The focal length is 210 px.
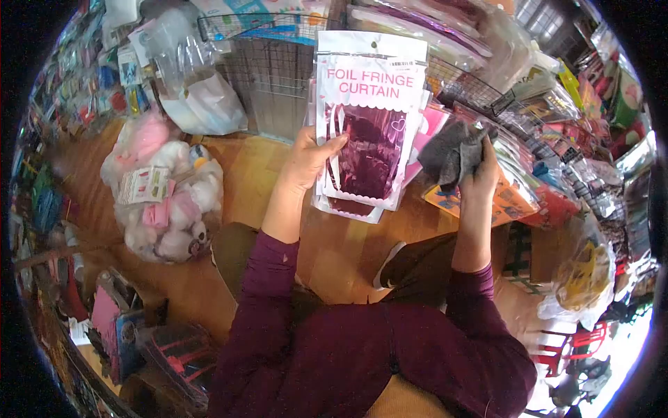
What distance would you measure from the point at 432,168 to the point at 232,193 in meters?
0.855

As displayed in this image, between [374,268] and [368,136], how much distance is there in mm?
635

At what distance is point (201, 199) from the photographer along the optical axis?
65.0cm

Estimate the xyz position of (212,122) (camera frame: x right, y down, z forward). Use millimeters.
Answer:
(-467, -335, 651)

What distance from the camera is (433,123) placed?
0.420m

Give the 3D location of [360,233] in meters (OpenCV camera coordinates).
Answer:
(0.097, 0.085, 0.867)

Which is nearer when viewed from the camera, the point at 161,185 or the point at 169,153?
the point at 161,185

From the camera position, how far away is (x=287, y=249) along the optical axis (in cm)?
32.3

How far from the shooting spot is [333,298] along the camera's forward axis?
750 mm

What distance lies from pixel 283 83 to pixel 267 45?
161mm

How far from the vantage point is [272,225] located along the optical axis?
1.036ft

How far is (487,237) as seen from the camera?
29.3cm

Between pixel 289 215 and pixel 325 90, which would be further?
pixel 289 215

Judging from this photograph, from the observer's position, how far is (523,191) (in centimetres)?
43.1

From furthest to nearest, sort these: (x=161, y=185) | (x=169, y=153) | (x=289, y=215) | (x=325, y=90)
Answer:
(x=169, y=153) > (x=161, y=185) > (x=289, y=215) > (x=325, y=90)

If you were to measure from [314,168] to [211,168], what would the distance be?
2.127ft

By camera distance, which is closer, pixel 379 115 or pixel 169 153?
pixel 379 115

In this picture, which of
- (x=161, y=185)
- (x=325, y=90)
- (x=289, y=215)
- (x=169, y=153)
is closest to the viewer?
(x=325, y=90)

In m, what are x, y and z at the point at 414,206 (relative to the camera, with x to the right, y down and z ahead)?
(0.368, -0.028, 0.975)

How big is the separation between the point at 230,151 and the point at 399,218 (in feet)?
2.802

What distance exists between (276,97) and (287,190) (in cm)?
55.4

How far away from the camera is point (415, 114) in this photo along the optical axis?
0.249 meters

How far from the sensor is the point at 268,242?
0.318 meters
